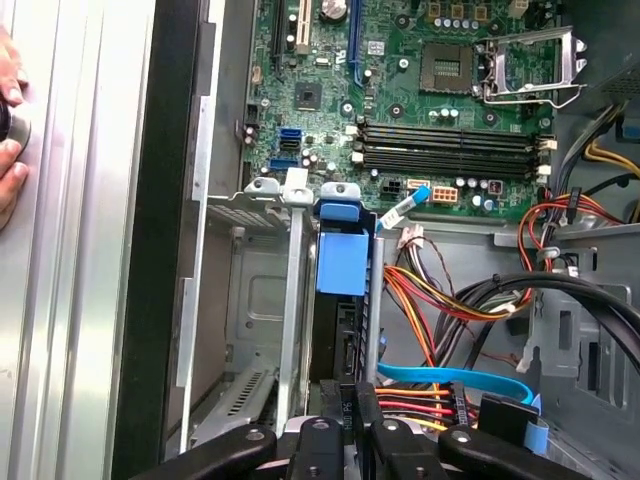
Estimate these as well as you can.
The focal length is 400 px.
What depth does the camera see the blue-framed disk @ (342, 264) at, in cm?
17
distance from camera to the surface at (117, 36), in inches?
14
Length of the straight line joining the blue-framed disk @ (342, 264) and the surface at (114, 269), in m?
0.25
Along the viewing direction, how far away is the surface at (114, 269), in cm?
34
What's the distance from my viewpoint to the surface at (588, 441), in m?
0.25
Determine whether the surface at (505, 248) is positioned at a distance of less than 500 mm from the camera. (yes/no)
yes
